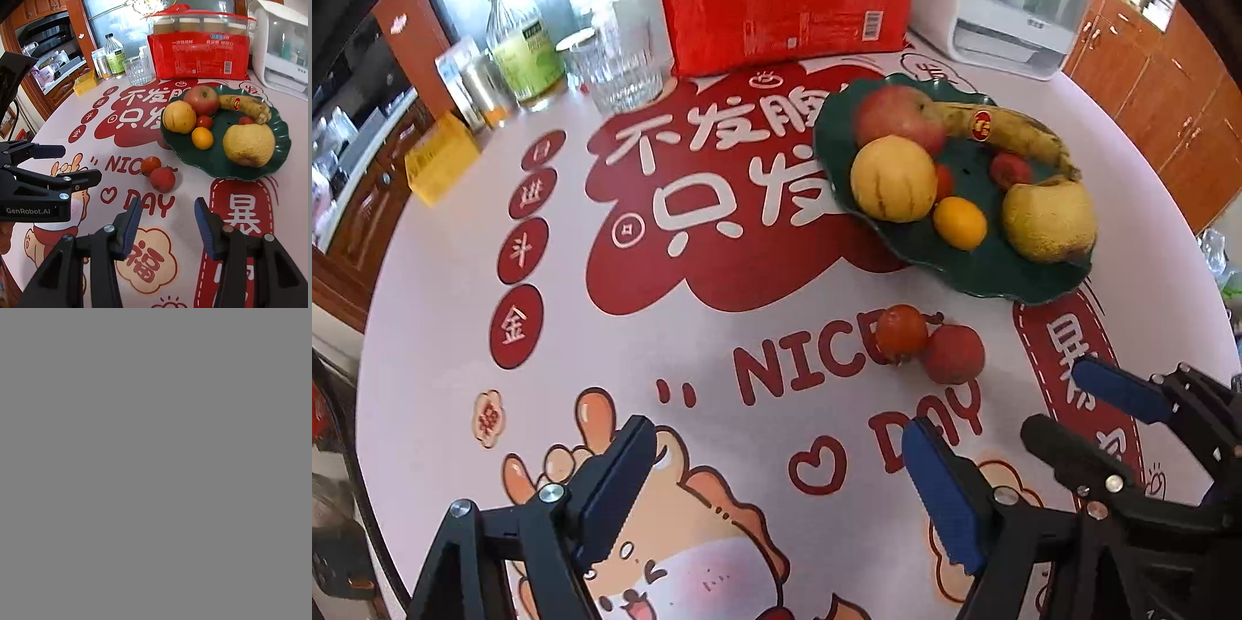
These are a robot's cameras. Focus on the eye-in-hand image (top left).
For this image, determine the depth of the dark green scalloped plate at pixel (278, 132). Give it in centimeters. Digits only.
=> 18.2
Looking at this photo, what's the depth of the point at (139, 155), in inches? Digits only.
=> 9.6
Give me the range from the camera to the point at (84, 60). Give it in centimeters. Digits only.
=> 131.8
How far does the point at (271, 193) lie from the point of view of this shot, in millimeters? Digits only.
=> 149
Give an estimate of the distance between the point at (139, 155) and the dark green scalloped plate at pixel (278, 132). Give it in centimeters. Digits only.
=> 25.3
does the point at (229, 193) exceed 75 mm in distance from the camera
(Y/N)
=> Y.
